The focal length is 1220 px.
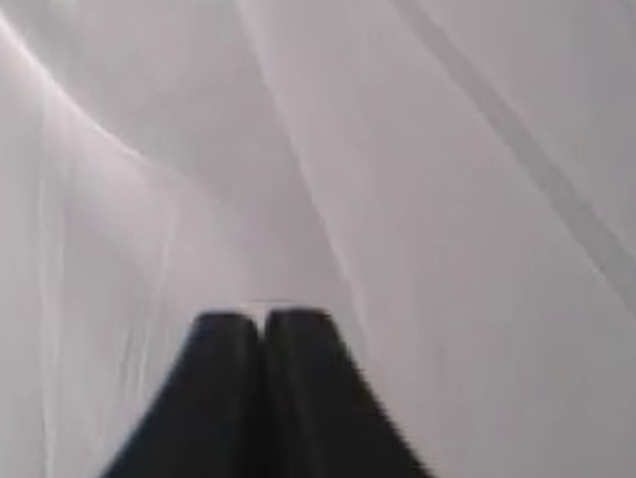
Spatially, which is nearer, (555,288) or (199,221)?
(555,288)

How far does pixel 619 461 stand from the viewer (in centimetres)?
79.6

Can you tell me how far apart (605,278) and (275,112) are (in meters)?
0.257

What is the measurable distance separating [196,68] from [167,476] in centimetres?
84.0

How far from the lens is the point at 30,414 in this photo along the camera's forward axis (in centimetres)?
89.0

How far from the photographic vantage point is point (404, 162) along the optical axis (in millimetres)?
860

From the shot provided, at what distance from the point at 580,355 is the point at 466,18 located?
0.244m

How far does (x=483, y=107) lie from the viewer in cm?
85.3

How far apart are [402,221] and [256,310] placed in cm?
12.0

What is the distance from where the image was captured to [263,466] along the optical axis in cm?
10.1

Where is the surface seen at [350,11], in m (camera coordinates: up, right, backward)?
(0.167, 0.024, -0.888)

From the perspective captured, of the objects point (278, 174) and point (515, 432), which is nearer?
point (515, 432)

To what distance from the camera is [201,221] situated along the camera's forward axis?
2.912ft

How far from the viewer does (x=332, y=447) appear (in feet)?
0.304

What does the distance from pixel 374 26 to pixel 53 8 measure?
0.863 ft

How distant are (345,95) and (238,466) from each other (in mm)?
793

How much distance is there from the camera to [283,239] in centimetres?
87.0

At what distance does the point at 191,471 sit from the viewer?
88mm

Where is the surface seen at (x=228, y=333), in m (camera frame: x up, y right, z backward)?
(-0.009, -0.008, -0.115)

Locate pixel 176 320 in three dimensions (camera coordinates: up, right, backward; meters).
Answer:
(-0.057, -0.100, -0.878)
